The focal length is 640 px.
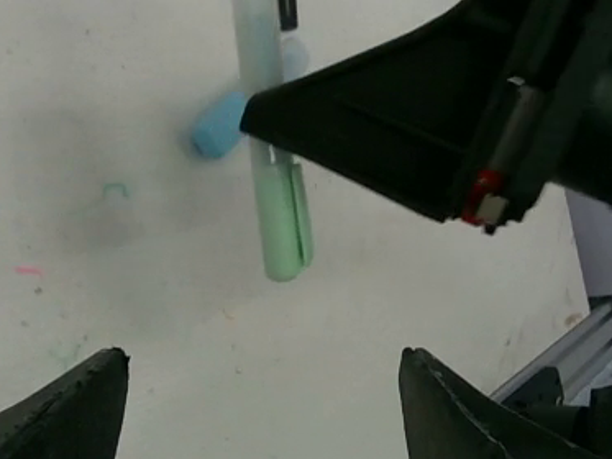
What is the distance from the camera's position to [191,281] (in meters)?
0.349

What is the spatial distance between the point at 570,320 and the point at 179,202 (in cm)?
50.4

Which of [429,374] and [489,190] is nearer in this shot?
[429,374]

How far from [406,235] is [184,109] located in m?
0.210

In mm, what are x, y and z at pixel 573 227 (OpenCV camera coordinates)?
(324, -3, 773)

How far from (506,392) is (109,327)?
1.269ft

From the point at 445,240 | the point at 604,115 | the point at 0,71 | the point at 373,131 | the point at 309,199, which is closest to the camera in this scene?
the point at 604,115

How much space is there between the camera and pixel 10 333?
0.909 feet

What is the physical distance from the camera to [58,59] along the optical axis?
0.313 m

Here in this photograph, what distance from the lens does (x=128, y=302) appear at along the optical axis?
1.050ft

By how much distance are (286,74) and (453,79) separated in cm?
22.4

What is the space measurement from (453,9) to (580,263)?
60.9 cm

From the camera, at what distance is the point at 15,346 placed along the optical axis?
0.278m

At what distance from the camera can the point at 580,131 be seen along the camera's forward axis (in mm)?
198

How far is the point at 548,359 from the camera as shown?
0.631m

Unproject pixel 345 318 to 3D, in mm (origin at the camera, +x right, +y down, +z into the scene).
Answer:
(27, 61, 433)

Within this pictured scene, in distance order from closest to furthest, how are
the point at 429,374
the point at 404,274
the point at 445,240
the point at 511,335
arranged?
the point at 429,374 → the point at 404,274 → the point at 445,240 → the point at 511,335

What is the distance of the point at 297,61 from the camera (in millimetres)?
427

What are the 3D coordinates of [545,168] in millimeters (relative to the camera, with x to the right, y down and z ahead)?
(71, -18, 189)

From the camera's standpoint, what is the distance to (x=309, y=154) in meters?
0.221

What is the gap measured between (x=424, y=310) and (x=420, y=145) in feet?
1.007

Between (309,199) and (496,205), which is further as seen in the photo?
(309,199)

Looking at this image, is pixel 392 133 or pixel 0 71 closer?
pixel 392 133
